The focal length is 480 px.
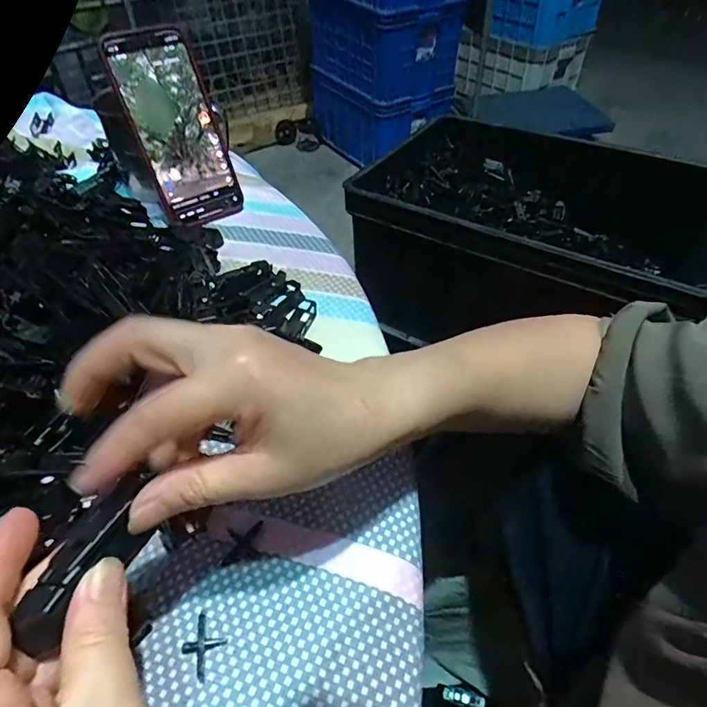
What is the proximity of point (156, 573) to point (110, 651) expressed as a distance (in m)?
0.099

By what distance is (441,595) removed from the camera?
56.5 centimetres

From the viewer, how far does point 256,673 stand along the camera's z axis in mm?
219

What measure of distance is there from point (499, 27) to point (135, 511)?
2810 millimetres

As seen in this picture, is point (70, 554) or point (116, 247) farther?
point (116, 247)

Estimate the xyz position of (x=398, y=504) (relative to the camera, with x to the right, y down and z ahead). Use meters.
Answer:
(0.026, 0.085, 0.273)

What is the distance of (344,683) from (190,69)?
18.89 inches

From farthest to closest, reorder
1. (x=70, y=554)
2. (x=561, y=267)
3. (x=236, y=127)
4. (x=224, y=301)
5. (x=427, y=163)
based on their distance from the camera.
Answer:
(x=236, y=127), (x=427, y=163), (x=561, y=267), (x=224, y=301), (x=70, y=554)

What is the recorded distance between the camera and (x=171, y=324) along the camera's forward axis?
0.192m

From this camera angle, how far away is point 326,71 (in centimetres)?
217.2

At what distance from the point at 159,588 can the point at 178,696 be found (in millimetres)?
49

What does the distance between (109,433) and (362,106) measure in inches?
91.10

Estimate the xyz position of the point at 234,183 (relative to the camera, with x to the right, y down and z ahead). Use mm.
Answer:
(-118, -169, 478)

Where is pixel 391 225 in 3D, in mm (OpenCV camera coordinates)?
(70, -232, 874)

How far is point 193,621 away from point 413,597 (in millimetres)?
108

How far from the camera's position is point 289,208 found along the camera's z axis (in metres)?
0.497

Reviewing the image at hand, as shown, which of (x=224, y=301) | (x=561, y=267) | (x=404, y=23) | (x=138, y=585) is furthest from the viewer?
(x=404, y=23)

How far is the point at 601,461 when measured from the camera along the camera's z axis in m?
0.293

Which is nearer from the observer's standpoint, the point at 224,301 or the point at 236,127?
the point at 224,301

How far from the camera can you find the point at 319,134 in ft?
8.071

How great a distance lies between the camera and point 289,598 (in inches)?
9.46

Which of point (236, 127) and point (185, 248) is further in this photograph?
point (236, 127)

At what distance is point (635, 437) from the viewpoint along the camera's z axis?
0.271m
